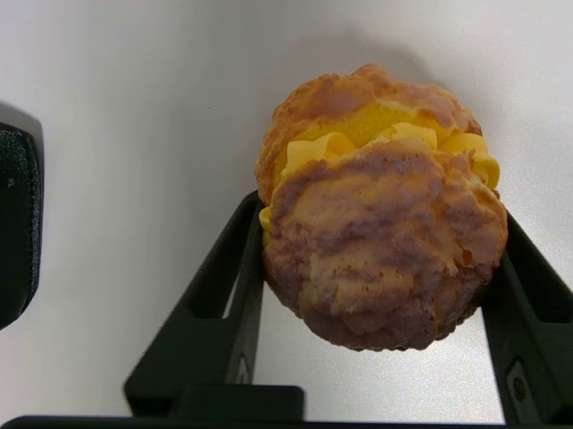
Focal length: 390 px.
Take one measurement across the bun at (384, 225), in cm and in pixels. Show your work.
Actual size ≈ 7.5 cm
Edge pixels: (365, 66), (399, 349)
Size in the image = √((399 - 365)² + (349 - 66)²) = 285 px
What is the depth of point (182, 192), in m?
0.144
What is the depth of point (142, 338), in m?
0.162
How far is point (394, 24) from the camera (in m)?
0.126
